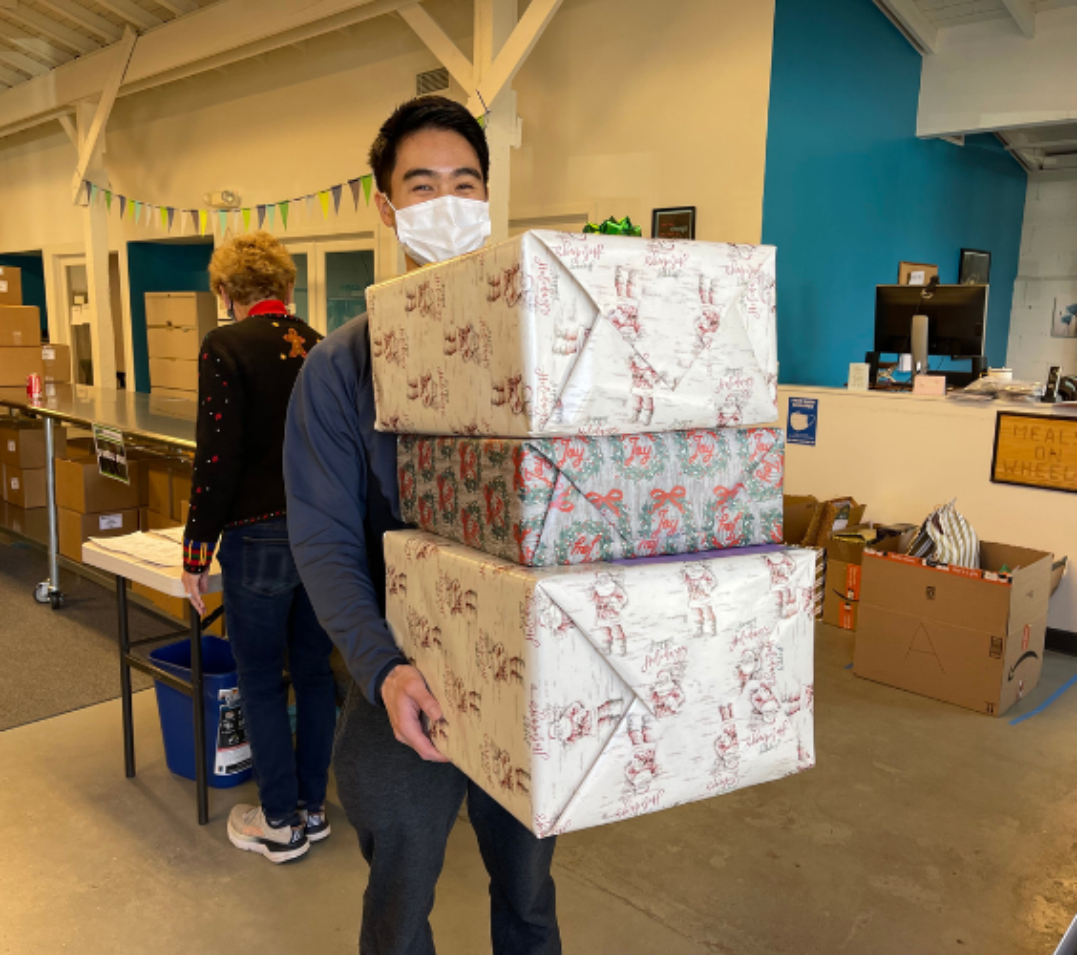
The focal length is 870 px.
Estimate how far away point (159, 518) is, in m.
4.04
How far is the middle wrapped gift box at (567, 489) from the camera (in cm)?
88.8
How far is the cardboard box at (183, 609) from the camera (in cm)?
367.9
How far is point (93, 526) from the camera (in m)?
4.16
